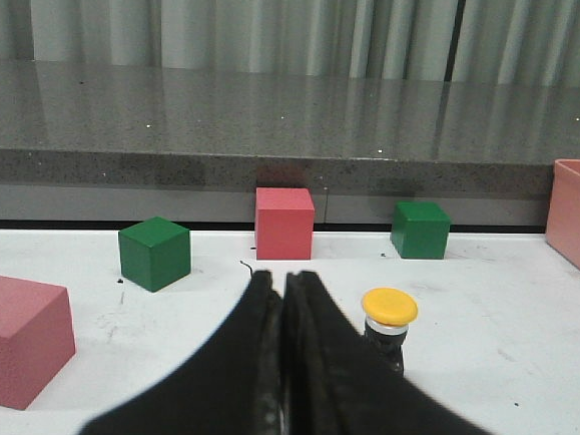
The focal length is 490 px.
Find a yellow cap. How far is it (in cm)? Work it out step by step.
Location: (386, 306)
Opposite edges: (361, 303), (417, 309)
Span in the image = √((417 - 361)² + (309 - 303)²) = 56 px
Real span ≈ 3.6 cm
Depth = focal length · real span / span in the image = 490 · 3.6 / 56 = 31.5 cm
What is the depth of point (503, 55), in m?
1.18
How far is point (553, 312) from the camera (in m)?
0.47
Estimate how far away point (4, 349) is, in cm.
30.5
